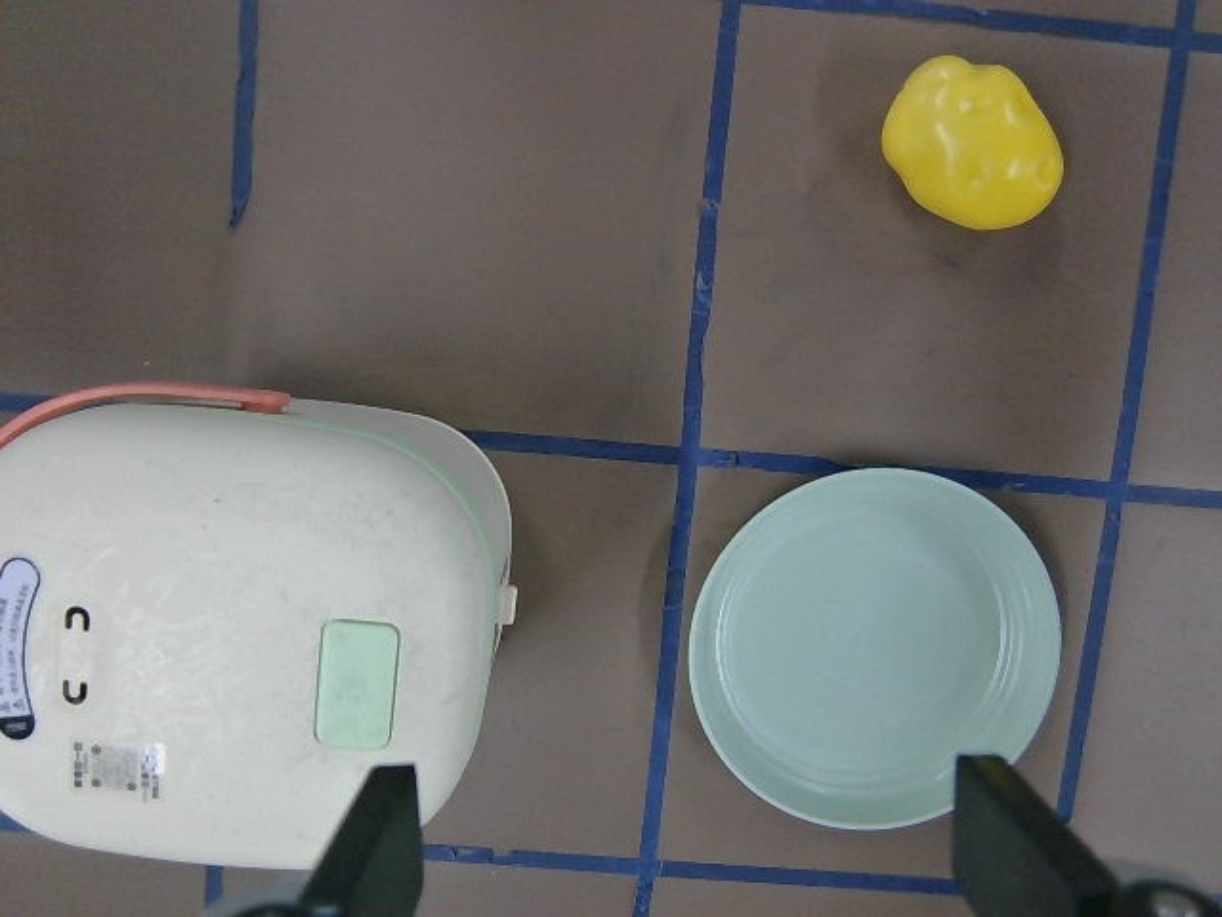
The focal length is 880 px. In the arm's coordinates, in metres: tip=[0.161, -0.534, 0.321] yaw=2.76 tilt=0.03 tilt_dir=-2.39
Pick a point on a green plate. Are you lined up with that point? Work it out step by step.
Green plate: pixel (875, 625)
Going straight down, the gripper lands at: (631, 526)
Offset right in the picture ~ 0.133 m
Offset up in the picture ~ -0.059 m
Picture right, in the arm's axes = (cos(yaw), sin(yaw)) = (cos(2.76), sin(2.76)) = (-0.928, 0.372)
Picture up, in the arm's axes = (-sin(yaw), cos(yaw)) = (-0.372, -0.928)
Move = offset right * picture right + offset up * picture up = 0.133 * (-0.928, 0.372) + (-0.059) * (-0.372, -0.928) = (-0.101, 0.104) m
Target = tip + move = (0.161, -0.534) + (-0.101, 0.104) = (0.060, -0.430) m
Distance to move = sqrt((-0.101)**2 + 0.104**2) = 0.145 m
Lined up (within 0.02 m)? 0.145 >= 0.02, so no
